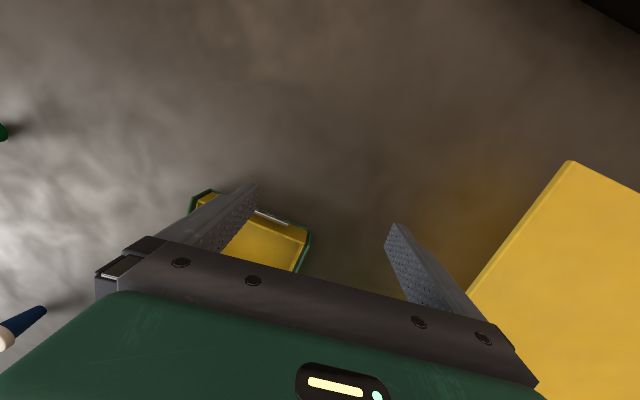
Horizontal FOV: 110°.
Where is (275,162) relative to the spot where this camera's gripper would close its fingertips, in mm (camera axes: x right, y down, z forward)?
(-53, -56, 68)

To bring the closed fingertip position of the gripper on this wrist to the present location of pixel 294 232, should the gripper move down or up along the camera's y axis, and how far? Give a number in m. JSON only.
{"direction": "down", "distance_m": 0.022}

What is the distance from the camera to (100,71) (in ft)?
0.76

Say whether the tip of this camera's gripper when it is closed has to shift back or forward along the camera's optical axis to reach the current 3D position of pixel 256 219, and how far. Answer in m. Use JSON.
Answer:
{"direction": "forward", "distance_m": 0.061}

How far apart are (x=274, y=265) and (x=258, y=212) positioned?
0.266 ft

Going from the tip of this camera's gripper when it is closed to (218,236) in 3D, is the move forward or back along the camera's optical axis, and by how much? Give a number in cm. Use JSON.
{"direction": "back", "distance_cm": 6.8}

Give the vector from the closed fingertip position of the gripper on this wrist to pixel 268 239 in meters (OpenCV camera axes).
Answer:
(-0.065, 0.034, 0.090)

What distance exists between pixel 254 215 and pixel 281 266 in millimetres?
78

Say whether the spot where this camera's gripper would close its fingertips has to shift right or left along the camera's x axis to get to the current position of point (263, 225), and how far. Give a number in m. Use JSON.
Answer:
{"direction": "left", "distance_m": 0.063}

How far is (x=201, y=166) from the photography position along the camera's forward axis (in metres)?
0.26

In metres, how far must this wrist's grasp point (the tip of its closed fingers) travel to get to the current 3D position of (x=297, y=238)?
0.07

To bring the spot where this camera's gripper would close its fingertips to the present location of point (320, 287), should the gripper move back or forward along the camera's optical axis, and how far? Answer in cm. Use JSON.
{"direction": "back", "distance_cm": 11.5}

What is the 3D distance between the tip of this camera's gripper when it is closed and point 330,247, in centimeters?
10.7

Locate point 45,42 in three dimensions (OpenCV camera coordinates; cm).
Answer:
(-27.3, -15.7, 22.6)

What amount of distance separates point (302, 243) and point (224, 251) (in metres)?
0.11

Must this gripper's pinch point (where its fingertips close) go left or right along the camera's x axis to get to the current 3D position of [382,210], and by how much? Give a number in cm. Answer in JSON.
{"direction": "right", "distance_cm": 7.0}

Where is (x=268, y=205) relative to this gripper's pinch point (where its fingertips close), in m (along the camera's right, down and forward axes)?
(-0.064, -0.008, 0.083)

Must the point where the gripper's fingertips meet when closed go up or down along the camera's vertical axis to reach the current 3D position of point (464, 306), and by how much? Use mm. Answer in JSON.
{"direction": "down", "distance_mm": 33}

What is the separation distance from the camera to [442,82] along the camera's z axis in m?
0.23

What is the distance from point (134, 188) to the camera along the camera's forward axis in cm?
26.8
